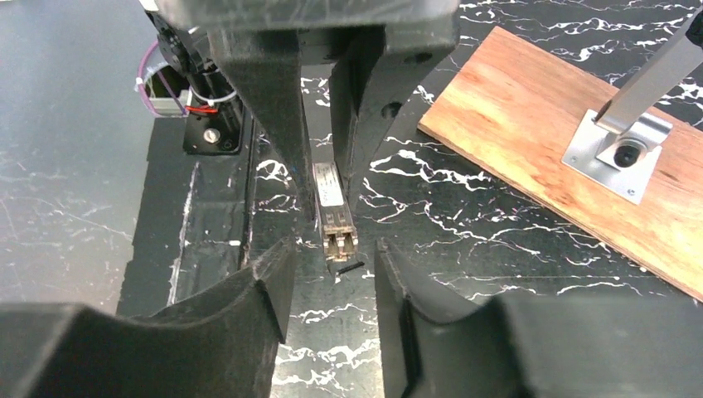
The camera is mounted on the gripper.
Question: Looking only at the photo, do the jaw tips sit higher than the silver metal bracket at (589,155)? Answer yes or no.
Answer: no

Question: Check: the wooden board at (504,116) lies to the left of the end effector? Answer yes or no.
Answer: no

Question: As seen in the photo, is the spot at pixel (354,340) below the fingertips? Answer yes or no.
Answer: yes

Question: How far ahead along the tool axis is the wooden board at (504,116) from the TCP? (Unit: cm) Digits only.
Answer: 29.9

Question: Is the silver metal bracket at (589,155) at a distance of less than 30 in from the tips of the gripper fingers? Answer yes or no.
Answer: yes

